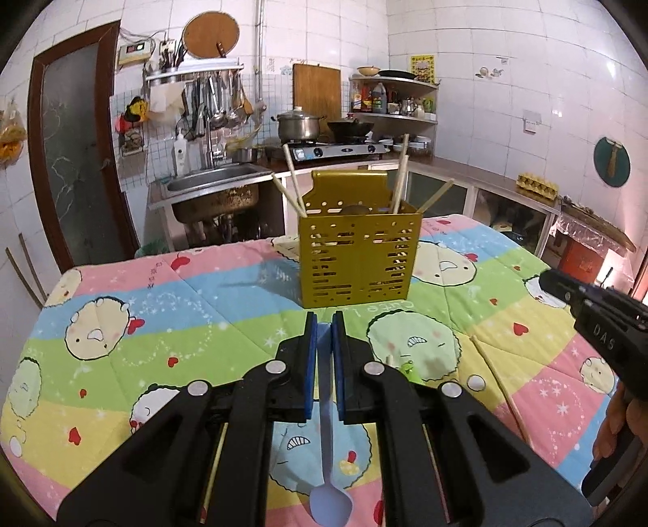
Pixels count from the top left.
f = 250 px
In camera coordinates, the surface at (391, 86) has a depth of 66.0 inches.
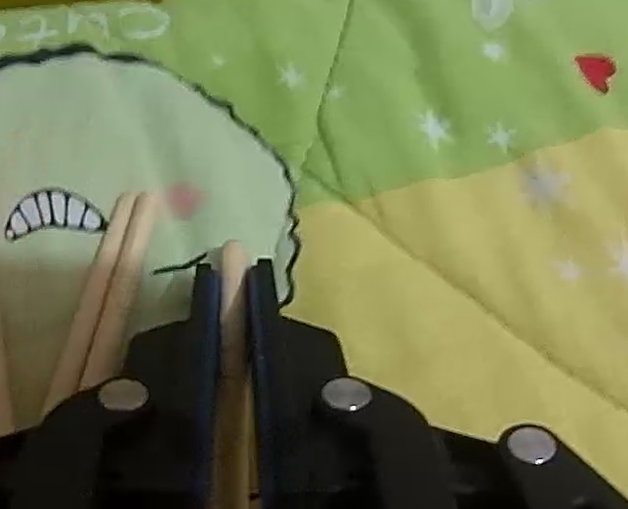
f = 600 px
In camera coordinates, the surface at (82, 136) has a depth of 5.8 inches.
